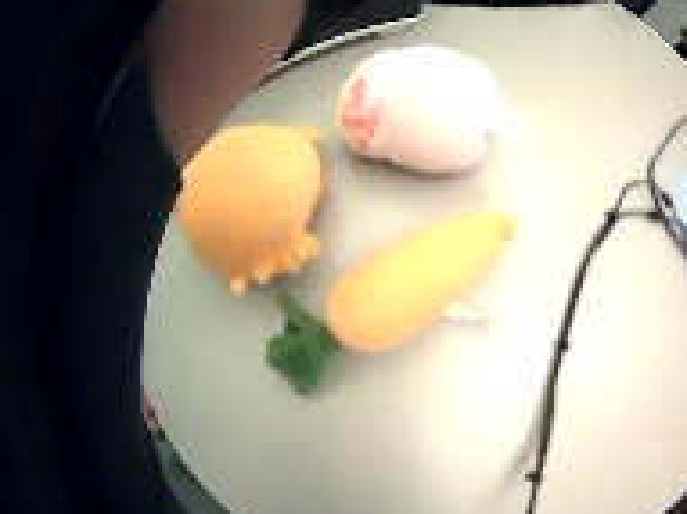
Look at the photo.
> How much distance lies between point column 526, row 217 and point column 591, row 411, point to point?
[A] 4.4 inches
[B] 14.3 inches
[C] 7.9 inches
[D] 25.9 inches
[C]
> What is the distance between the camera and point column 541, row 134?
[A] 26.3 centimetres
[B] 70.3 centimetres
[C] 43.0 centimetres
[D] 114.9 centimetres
[A]
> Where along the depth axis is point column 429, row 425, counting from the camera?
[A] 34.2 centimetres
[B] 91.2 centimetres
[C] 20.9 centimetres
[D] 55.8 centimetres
[C]
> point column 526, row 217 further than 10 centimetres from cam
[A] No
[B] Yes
[B]
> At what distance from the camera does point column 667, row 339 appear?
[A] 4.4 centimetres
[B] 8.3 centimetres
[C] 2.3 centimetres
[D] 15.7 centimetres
[D]
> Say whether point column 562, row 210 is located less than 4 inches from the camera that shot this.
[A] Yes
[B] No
[B]
